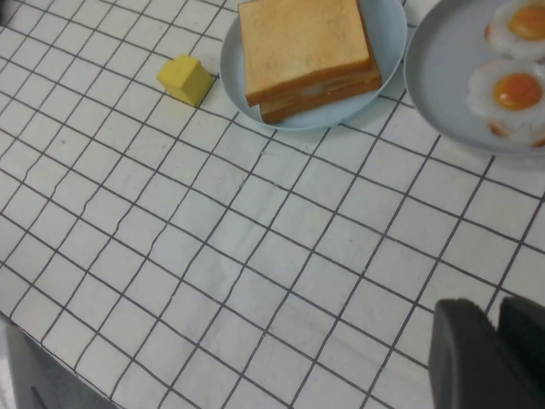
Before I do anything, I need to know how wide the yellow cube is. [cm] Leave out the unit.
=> 5.0
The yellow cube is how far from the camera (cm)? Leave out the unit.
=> 51.5
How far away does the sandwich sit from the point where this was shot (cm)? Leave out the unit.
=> 46.1
